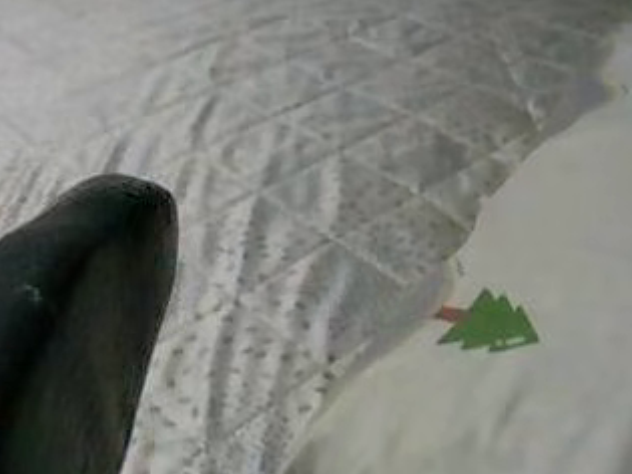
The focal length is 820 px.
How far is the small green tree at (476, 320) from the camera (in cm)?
41.9
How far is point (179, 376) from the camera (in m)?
0.548
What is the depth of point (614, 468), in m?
0.335
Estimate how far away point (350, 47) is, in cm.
95.5
